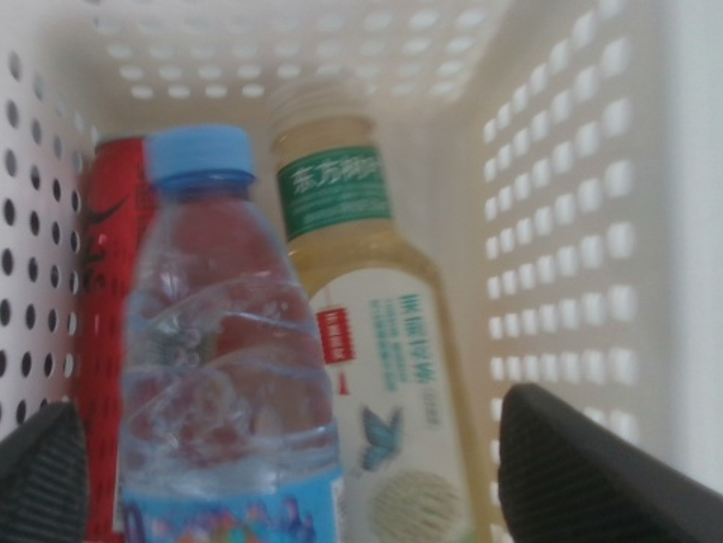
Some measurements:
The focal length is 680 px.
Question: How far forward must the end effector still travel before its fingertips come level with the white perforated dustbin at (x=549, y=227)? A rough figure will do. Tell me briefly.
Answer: Around 115 mm to go.

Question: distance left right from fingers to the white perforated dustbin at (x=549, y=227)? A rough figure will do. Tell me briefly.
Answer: Close to 86 mm to the right.

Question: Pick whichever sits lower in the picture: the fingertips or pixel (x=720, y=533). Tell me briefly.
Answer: In the picture, pixel (x=720, y=533) appears lower than the fingertips.

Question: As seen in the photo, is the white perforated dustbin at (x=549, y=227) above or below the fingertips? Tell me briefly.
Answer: The white perforated dustbin at (x=549, y=227) appears above the fingertips in the photo.

